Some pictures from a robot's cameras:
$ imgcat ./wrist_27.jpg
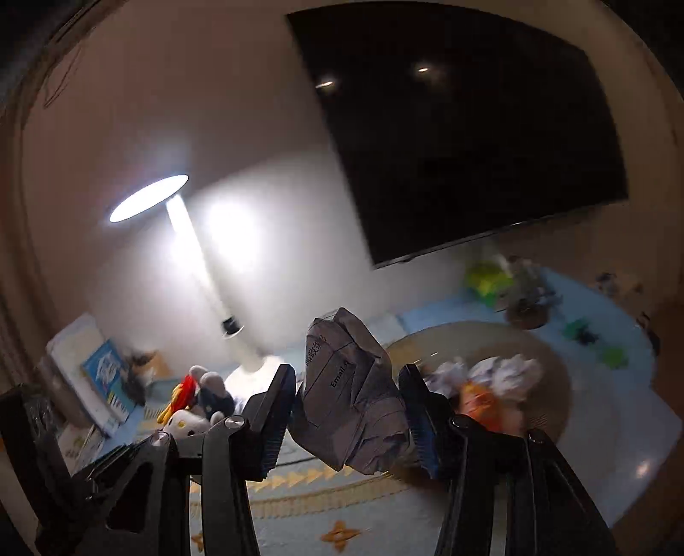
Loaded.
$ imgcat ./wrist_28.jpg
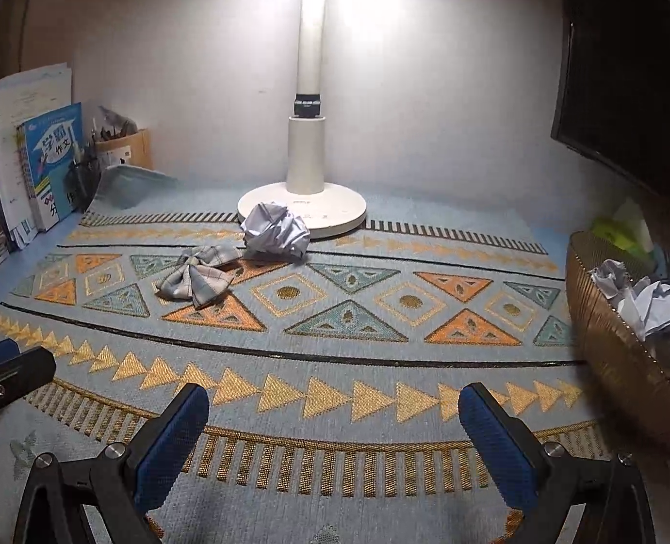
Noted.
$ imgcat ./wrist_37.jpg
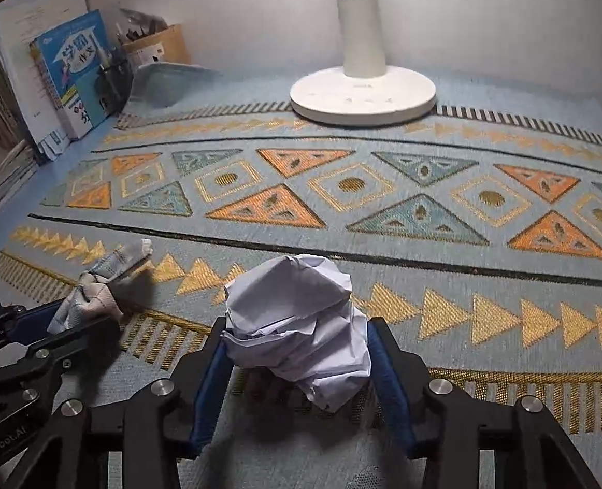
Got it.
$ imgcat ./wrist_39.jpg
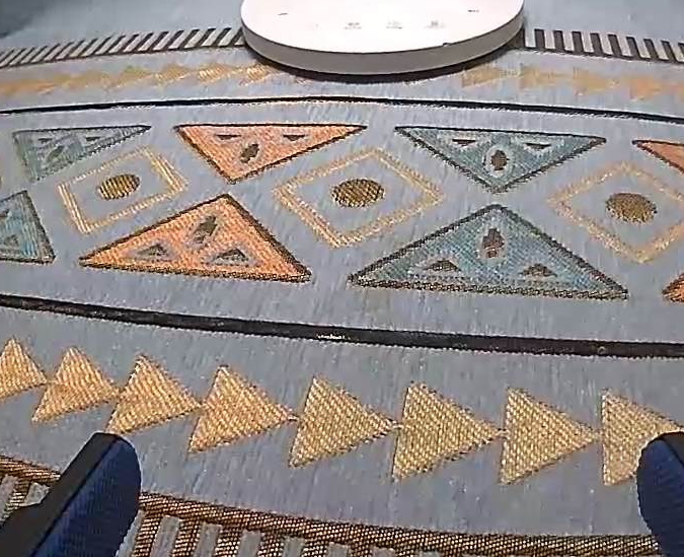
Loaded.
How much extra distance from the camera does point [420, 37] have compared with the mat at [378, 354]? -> 0.103 meters
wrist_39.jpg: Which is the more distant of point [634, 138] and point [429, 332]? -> Point [634, 138]
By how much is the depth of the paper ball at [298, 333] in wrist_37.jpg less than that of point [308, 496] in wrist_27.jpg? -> 0.168 meters
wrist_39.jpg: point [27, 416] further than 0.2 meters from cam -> No
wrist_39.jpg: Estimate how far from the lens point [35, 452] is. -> 0.161 meters
